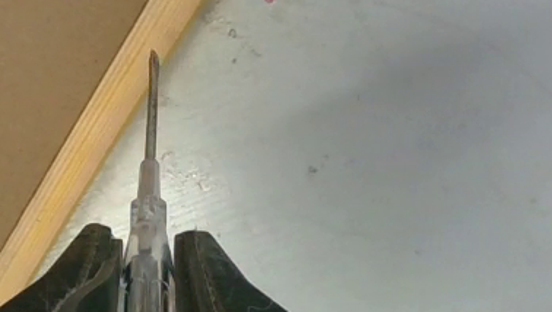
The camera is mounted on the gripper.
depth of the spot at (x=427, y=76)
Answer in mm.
237 millimeters.

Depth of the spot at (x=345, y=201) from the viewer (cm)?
Close to 24.7 centimeters.

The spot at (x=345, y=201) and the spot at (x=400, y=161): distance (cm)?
Roughly 2.5 centimeters.

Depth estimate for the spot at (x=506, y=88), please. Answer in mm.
240 millimeters, roughly.

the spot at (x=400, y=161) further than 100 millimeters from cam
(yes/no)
yes

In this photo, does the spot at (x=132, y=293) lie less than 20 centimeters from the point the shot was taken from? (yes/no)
yes

